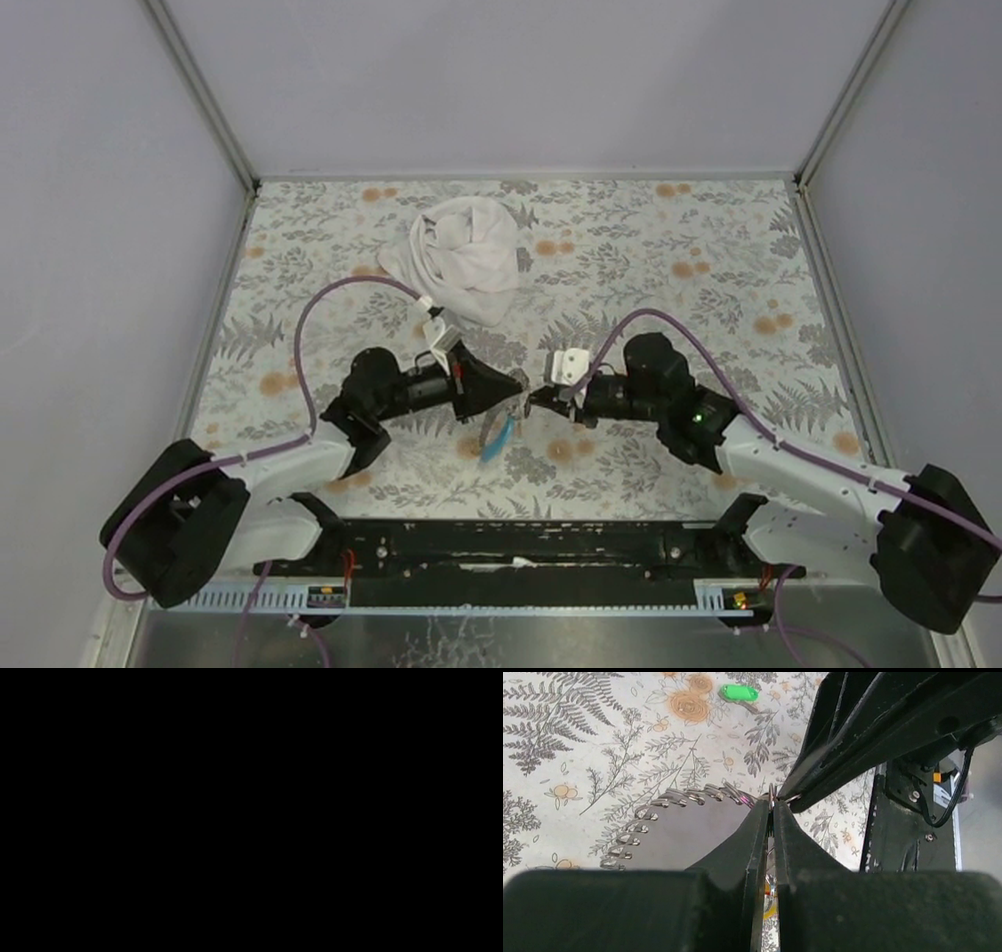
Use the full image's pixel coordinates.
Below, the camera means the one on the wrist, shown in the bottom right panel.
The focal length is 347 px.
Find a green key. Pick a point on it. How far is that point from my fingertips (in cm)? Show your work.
Where the fingertips would meet: at (769, 807), depth ~ 14.9 cm
Green key: at (738, 693), depth ~ 40.7 cm
Forward = object depth - fingertip depth = 40.7 - 14.9 = 25.8 cm
Right of the fingertips ~ -4.3 cm
Down from the fingertips ~ -10.2 cm
Total distance = sqrt(forward**2 + right**2 + down**2) = sqrt(25.8**2 + (-4.3)**2 + (-10.2)**2) = 28.1 cm
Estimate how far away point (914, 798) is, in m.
0.430
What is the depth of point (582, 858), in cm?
24.7
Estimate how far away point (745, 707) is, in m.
0.407
